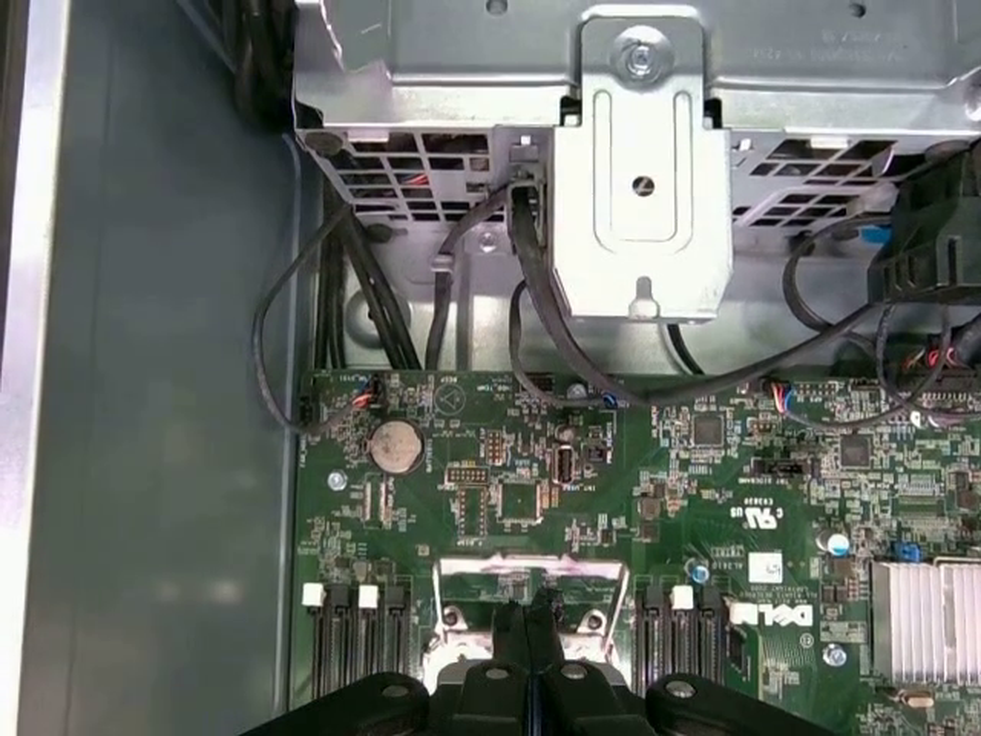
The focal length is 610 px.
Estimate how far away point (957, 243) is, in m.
0.17
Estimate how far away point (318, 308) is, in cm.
26.3
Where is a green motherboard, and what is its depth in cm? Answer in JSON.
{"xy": [710, 535], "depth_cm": 24.0}
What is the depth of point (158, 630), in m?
0.15
